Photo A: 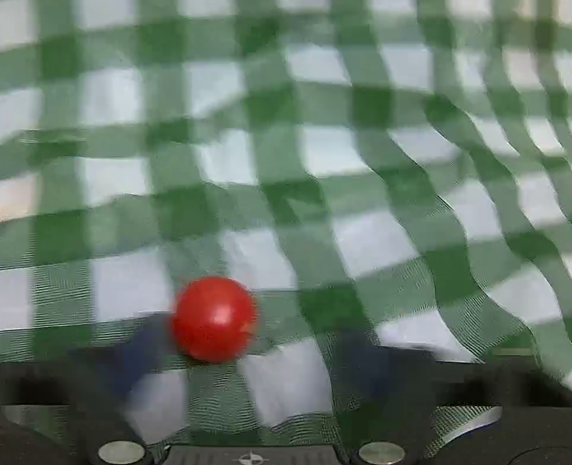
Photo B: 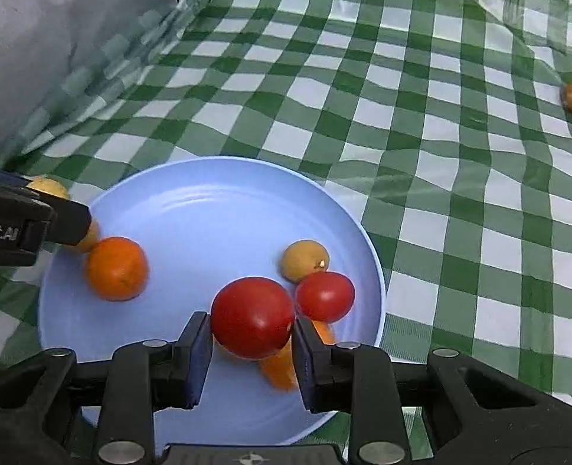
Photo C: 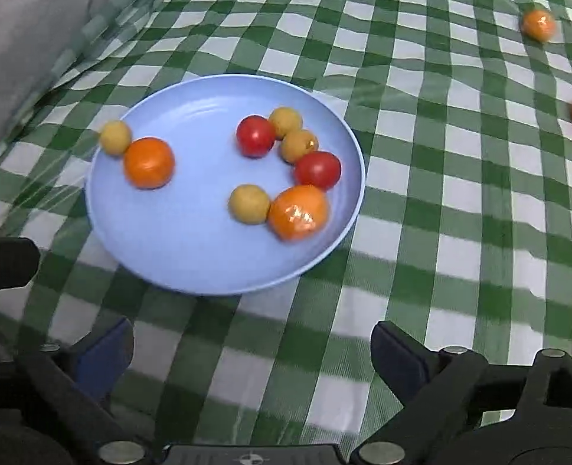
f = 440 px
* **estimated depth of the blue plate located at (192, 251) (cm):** 29.3
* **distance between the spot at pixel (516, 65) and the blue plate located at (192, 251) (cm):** 37.9
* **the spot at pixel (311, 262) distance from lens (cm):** 26.4
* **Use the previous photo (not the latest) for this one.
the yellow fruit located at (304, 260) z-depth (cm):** 25.6
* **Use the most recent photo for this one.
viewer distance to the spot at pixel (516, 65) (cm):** 40.1
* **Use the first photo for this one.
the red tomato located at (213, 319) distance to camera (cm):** 14.0
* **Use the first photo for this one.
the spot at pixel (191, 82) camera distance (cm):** 22.9
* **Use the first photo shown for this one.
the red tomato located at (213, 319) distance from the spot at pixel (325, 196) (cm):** 9.0
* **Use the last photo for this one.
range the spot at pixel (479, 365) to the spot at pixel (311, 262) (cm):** 18.0
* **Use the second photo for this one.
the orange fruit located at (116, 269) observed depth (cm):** 23.8
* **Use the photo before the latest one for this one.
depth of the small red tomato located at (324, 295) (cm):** 24.0
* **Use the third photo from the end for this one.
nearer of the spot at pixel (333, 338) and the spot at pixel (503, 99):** spot at pixel (333, 338)
